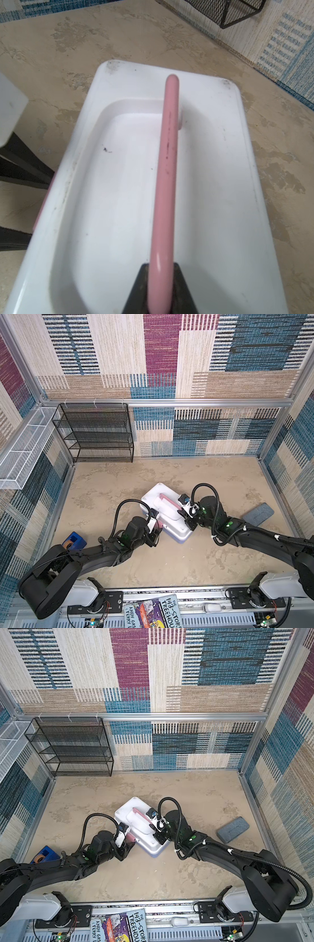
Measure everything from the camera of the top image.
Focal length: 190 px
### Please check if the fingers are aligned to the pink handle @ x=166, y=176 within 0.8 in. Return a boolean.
false

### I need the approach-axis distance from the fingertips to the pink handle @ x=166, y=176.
0.012 m

